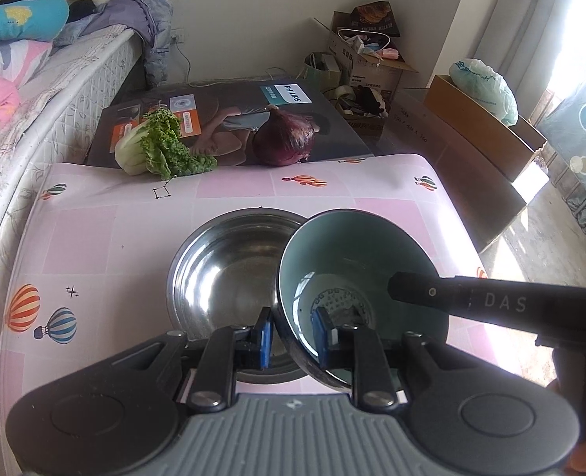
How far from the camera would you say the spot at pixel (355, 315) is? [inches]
It's about 6.7in away.
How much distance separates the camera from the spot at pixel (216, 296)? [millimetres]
Close to 255mm.
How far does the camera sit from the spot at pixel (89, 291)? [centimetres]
The camera is 25.2cm from the spot at pixel (89, 291).
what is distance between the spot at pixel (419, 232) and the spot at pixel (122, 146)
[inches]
Roughly 17.4in.
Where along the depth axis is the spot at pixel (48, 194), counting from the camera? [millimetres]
It's 324mm away.
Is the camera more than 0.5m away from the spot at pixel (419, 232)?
Nope.
